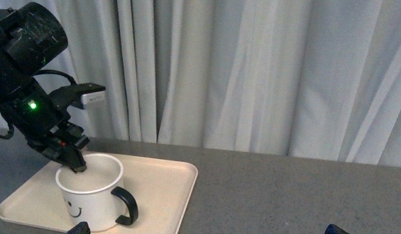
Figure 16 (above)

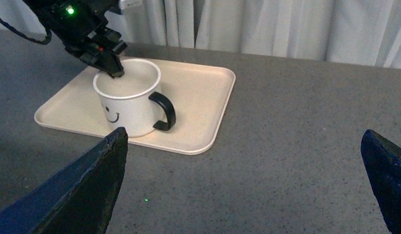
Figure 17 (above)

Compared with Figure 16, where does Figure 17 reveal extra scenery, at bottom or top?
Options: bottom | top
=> bottom
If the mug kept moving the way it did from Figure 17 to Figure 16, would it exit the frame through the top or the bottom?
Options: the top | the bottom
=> the bottom
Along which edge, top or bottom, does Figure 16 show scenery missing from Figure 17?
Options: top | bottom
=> top
